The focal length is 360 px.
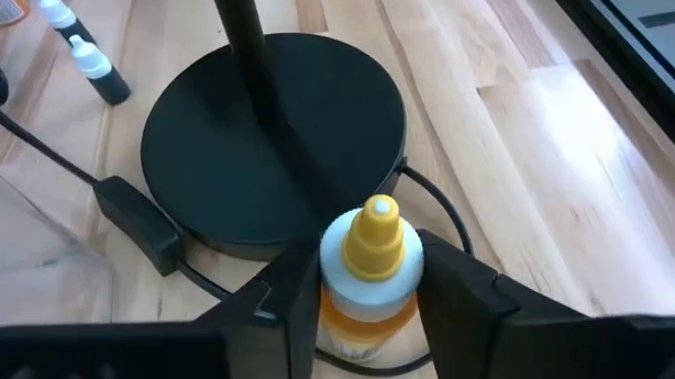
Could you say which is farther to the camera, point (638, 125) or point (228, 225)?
point (638, 125)

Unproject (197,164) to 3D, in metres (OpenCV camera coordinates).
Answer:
(-0.078, -0.014, 0.200)

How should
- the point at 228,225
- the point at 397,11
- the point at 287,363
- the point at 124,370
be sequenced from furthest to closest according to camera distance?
the point at 397,11 → the point at 228,225 → the point at 287,363 → the point at 124,370

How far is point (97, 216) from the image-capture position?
0.211 m

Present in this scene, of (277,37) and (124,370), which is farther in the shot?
(277,37)

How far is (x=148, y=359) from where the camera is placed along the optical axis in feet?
0.118

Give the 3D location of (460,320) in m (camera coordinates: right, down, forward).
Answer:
(0.027, 0.029, 0.078)

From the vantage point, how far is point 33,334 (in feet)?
0.115

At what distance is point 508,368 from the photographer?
0.199ft

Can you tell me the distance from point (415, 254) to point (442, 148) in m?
0.143

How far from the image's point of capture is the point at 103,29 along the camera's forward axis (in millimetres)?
302

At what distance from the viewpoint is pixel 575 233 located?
0.625ft

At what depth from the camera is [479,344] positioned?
0.070 meters

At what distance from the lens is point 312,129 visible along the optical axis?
204 mm

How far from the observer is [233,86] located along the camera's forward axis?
0.226 m

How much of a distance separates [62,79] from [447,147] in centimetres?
29.0

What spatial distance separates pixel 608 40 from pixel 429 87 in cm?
13.8

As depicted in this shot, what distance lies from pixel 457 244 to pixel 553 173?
7.7cm

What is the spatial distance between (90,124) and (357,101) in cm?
18.7

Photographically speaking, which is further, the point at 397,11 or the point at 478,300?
the point at 397,11

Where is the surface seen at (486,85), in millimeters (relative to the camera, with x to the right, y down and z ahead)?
(104, -73, 247)

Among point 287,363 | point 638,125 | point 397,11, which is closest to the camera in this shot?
point 287,363
